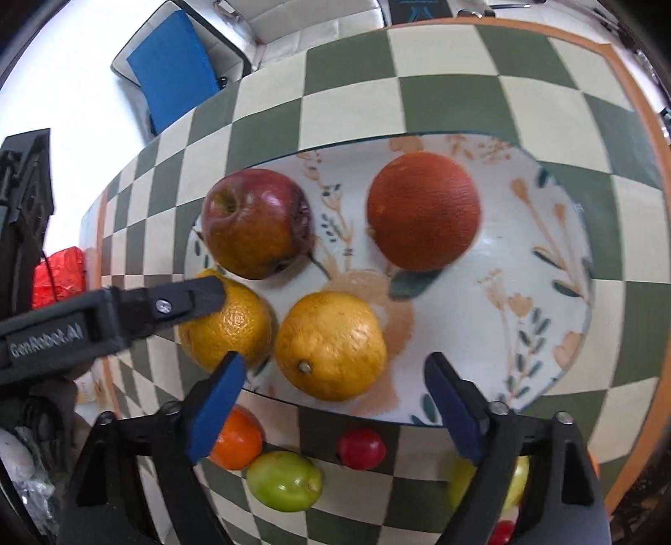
1. Which of the point at (443, 278) and the point at (144, 284) is at the greater distance from the camera?
point at (144, 284)
2. Range to the point at (157, 231), in centimeters? Digits only.
25.6
3. What's the distance from my viewpoint to the point at (258, 406), in centimeters? Digits only.
19.8
4. depth from camera for the point at (414, 133)
Answer in centimeters. Digits only.
11.8
5. Distance of the point at (398, 319) from the lens, in centimeters? Digits only.
14.5
6. what depth is the point at (282, 499) at
Answer in centimeters. Digits only.
13.8
7. The point at (144, 284) is how far from the point at (443, 278), in centimeters? Digits only.
33.6
8. Checking: how far is the point at (282, 499) from the point at (157, 231), in centimeters? Digits only.
30.7
